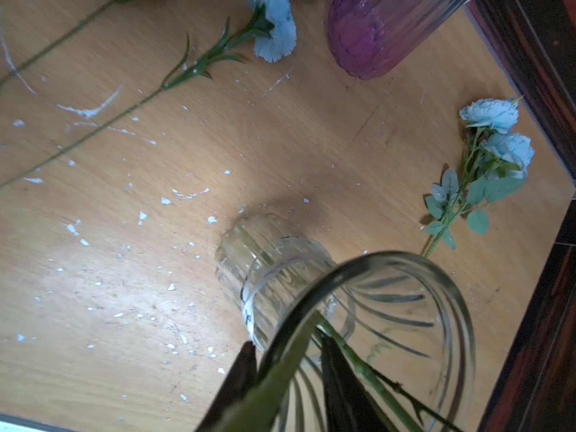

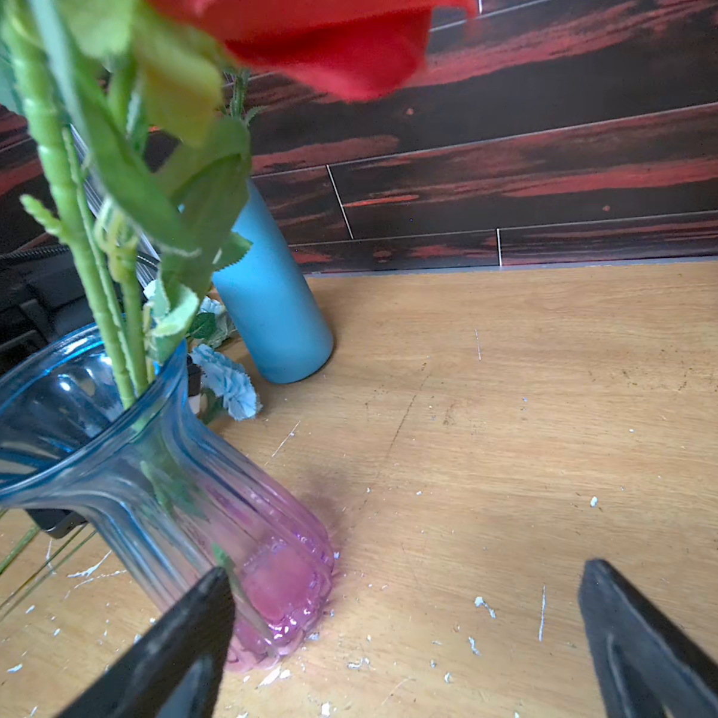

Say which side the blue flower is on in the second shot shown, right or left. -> Left.
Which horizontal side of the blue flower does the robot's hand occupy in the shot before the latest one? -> Left.
